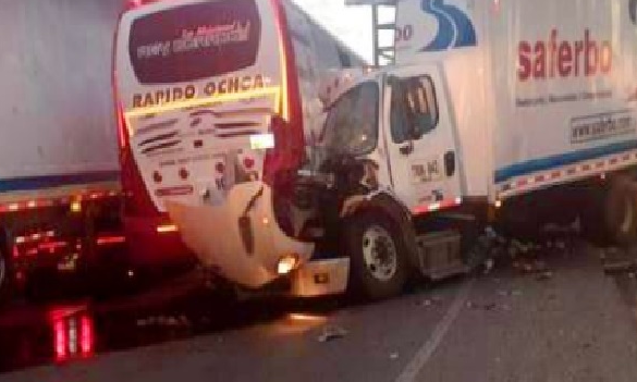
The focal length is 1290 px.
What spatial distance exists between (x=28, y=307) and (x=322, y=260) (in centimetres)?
407

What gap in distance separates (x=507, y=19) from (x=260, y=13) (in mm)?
4308

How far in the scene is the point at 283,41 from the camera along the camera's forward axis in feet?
40.8

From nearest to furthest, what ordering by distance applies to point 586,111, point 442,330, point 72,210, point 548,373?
1. point 548,373
2. point 442,330
3. point 72,210
4. point 586,111

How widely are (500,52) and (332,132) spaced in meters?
2.84

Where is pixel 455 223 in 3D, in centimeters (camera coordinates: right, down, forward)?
(164, 39, 1541)

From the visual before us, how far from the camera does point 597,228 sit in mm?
18546

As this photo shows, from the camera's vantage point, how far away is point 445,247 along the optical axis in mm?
14825

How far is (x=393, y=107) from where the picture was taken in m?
14.4

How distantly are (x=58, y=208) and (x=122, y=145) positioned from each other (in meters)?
1.58

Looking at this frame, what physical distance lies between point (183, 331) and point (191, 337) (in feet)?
1.72

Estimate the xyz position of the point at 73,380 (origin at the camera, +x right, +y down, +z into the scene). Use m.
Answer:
(-1.86, 1.43, 9.88)

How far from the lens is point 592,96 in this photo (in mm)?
18054

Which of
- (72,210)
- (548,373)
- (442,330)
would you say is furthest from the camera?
(72,210)

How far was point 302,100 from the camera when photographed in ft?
41.6

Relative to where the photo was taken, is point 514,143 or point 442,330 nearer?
point 442,330

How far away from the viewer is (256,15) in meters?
12.5

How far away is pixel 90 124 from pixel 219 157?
122 inches

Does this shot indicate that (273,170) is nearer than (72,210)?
Yes

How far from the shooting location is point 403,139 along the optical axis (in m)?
14.5

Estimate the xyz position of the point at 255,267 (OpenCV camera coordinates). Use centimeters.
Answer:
(-59, 71, 1207)

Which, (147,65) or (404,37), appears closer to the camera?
(147,65)

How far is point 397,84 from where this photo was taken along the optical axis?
1450cm
